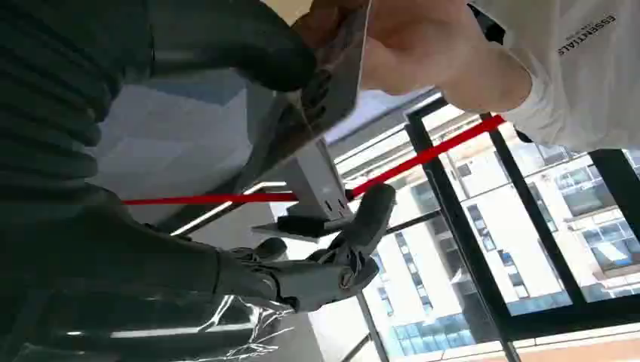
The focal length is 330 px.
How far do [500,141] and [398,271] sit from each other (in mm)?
1905

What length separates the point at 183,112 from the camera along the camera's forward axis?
2.13 metres

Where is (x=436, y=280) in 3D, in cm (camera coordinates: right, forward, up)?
(135.2, 379.1, -113.9)

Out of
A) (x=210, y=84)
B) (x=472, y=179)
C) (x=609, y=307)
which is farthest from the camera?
(x=472, y=179)

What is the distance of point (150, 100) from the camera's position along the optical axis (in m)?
1.88

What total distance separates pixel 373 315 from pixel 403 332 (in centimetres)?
39.7

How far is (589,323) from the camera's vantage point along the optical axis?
2875mm

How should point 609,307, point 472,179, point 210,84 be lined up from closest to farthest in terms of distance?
1. point 210,84
2. point 609,307
3. point 472,179

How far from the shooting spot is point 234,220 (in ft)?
12.27

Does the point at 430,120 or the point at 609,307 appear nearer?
the point at 609,307

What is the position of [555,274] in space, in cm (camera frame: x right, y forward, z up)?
(225.1, 309.2, -87.0)

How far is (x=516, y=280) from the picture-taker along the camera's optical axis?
327.3cm

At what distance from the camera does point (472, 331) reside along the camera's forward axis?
3.52m

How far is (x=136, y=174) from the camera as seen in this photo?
107.63 inches

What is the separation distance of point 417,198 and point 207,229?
100.30 inches

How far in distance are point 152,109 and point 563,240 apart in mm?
3649

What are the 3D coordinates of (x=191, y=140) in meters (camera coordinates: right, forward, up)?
(-1.002, 2.529, 0.332)

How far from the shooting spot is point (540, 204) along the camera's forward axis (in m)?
3.20

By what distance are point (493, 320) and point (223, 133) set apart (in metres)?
3.14

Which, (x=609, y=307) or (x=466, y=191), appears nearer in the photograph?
(x=609, y=307)

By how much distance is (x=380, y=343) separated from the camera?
12.961 ft

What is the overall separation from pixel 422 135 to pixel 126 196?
3.22 m
